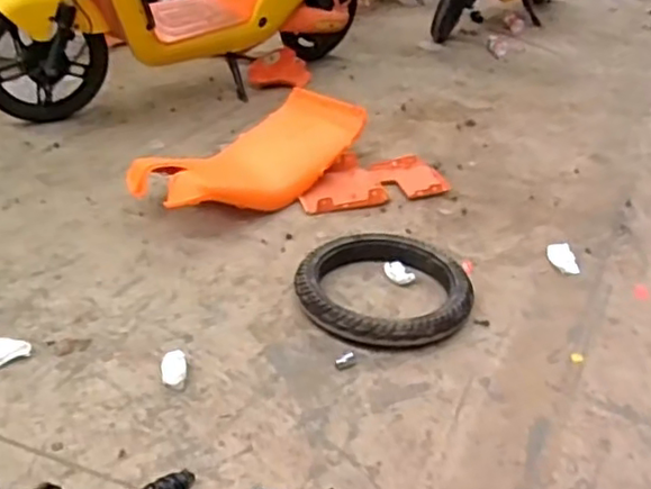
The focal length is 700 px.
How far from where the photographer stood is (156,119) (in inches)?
86.65

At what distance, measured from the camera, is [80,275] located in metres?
1.475

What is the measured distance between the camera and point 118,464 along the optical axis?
1079 mm

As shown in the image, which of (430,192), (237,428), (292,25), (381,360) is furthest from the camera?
(292,25)

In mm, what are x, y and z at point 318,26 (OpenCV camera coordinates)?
(-24, -790, 2548)

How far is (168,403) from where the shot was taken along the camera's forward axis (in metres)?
1.194

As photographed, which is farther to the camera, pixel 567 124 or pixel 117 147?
pixel 567 124

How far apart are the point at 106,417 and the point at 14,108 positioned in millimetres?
1252

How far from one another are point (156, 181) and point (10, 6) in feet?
1.994

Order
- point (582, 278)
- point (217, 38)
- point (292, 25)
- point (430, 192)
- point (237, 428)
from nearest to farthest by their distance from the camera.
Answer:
point (237, 428) → point (582, 278) → point (430, 192) → point (217, 38) → point (292, 25)

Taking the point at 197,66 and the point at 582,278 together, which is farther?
the point at 197,66

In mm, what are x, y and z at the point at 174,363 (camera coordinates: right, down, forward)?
(-266, 210, 1232)

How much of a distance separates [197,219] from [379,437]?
0.784 meters

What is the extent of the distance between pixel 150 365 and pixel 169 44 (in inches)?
46.21

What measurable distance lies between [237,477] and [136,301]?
1.622 ft

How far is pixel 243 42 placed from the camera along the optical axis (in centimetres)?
234.7

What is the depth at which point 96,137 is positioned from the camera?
206.5cm

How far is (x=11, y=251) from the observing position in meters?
1.527

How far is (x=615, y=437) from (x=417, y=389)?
34.6cm

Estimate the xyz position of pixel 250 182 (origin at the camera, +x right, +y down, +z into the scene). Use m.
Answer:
(-0.184, -0.151, 1.717)

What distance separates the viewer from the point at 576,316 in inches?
57.23

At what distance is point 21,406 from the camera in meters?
1.167
